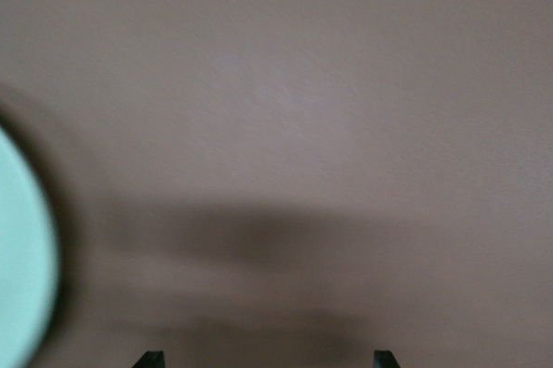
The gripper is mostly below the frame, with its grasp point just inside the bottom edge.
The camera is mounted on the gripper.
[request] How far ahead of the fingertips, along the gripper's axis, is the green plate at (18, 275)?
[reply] 0.028 m
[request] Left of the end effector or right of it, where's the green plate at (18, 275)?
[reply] left
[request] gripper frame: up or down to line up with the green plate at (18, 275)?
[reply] up
